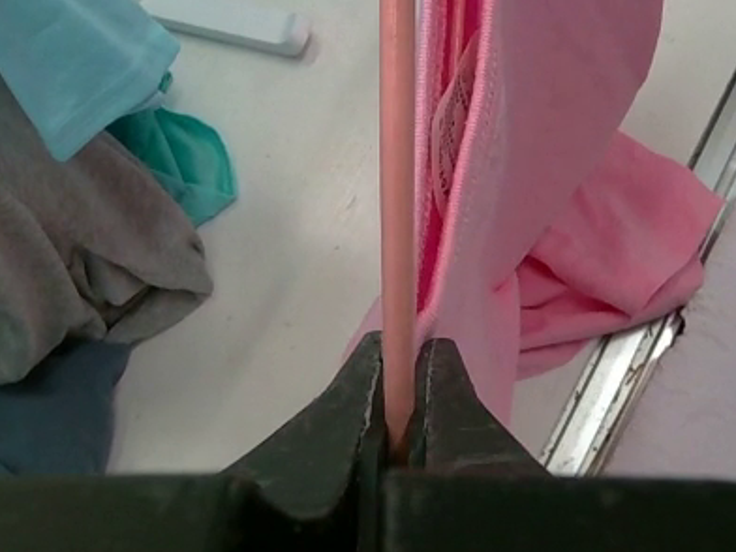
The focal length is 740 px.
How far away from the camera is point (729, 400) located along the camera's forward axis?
1.516 ft

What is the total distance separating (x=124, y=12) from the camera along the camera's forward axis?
38.5cm

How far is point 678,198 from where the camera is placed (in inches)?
19.35

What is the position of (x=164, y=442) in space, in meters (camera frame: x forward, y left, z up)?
(0.543, 0.144, -0.119)

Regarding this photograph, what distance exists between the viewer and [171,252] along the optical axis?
532mm

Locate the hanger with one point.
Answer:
(398, 92)

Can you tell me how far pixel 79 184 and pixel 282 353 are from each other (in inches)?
7.00

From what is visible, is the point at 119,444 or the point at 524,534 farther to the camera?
the point at 119,444

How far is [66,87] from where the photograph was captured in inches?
13.64

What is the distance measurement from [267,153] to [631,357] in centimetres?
31.9

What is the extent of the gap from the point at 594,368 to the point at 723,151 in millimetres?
189

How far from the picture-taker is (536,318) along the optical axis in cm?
49.1

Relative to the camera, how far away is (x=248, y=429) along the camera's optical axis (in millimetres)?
532

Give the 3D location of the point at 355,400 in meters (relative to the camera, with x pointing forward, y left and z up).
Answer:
(0.107, 0.002, -0.018)

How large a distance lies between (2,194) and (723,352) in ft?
1.432

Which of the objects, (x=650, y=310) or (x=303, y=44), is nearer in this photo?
(x=650, y=310)

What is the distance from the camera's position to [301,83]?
61.0 centimetres
